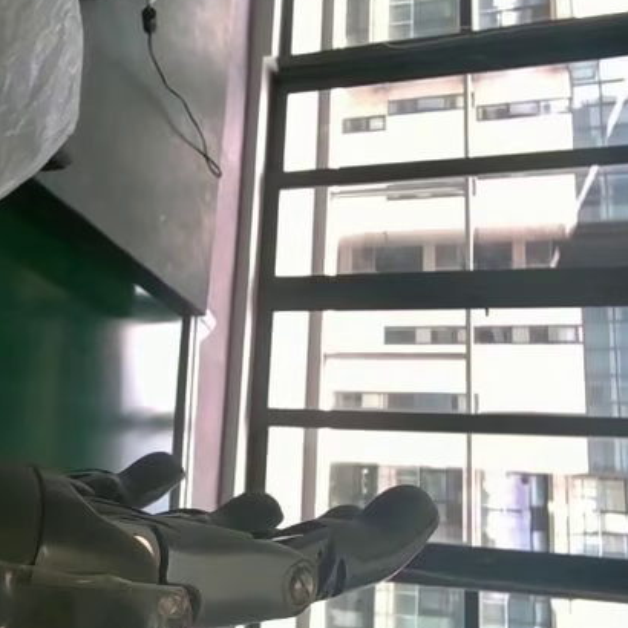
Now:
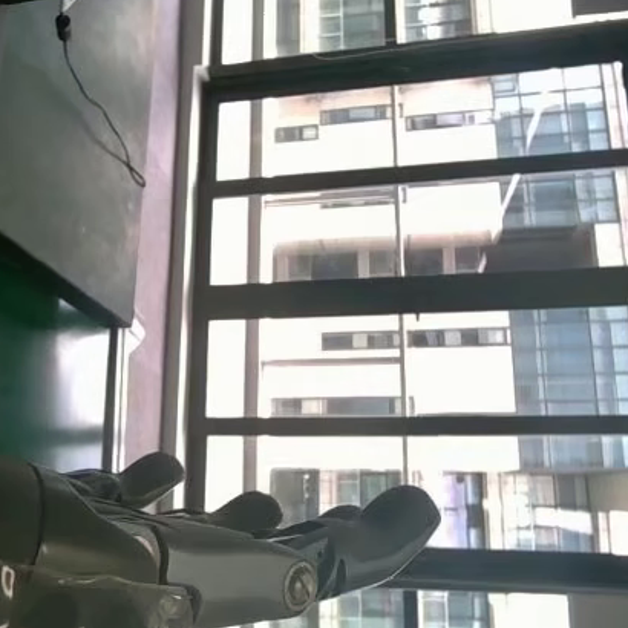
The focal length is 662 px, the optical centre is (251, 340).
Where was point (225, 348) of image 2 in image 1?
[289, 340]
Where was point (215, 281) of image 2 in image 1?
[279, 272]
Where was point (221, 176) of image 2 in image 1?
[288, 167]
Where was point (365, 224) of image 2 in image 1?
[432, 216]
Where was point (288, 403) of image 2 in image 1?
[350, 397]
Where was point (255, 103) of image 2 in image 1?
[323, 93]
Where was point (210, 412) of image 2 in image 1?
[272, 403]
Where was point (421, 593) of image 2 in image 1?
[482, 595]
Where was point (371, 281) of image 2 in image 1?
[437, 274]
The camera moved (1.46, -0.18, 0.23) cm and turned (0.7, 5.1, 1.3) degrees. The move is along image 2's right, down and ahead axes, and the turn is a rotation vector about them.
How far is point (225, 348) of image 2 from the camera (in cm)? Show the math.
Same point in image 1: (289, 340)
Lens distortion: small
Corrected for the turn = (289, 340) rotated by (-0.7, -5.1, -1.3) degrees = (230, 348)
Parallax in x = 230 - 225 = 5 px, too small to triangulate
Depth: about 283.5 cm
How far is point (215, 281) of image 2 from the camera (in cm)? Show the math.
Same point in image 1: (279, 272)
Lens distortion: small
Corrected for the turn = (279, 272) rotated by (-0.7, -5.1, -1.3) degrees = (219, 280)
Parallax in x = 219 - 215 = 4 px, too small to triangulate
Depth: about 292.3 cm
